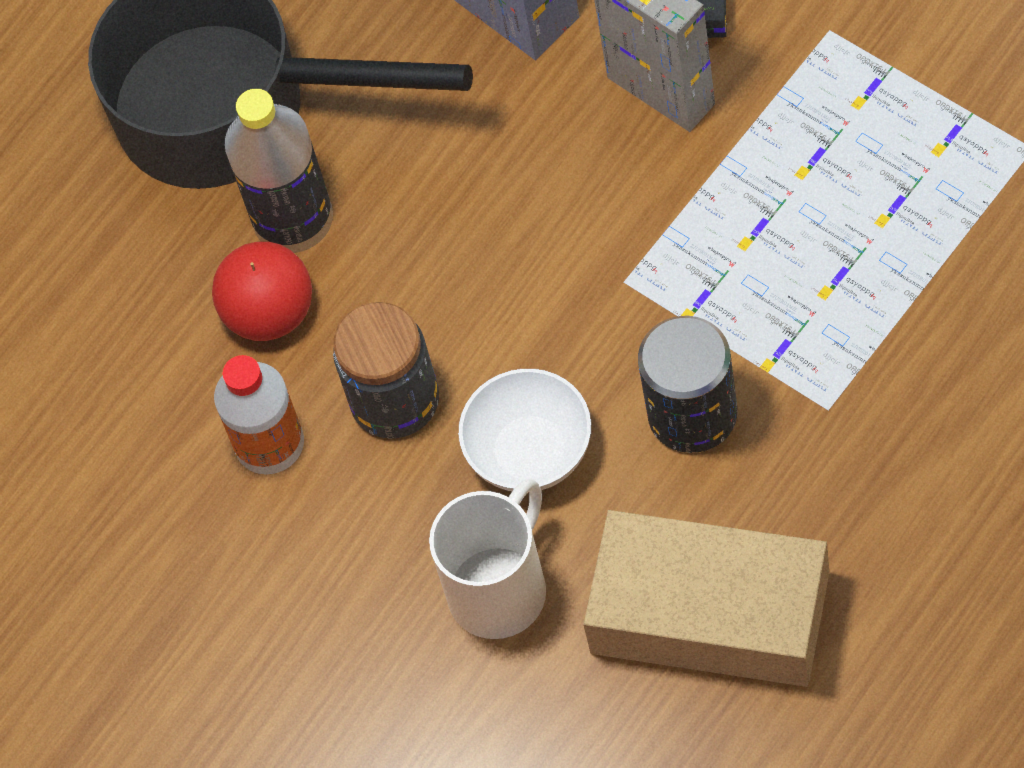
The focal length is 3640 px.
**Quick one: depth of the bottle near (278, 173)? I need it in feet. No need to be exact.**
10 ft

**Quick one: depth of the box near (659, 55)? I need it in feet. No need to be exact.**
10 ft

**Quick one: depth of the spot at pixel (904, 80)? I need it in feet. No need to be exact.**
10 ft

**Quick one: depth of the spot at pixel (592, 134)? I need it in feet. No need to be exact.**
10 ft

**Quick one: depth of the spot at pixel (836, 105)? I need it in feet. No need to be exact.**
10 ft

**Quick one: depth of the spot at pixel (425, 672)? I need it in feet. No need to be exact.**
10 ft

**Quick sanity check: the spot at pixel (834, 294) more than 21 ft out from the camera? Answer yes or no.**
no

